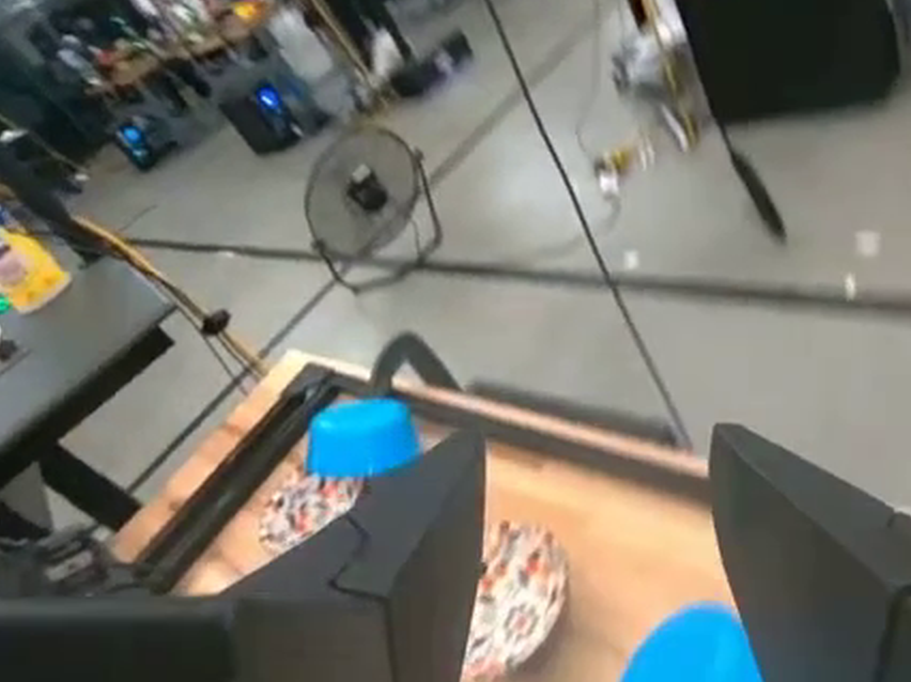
Operator: For this image, determine the depth of the blue bowl at pixel (364, 439).
Robot: Close to 668 mm.
Operator: Tell me if the blue bowl at pixel (364, 439) is wider than 210 mm.
Robot: No.
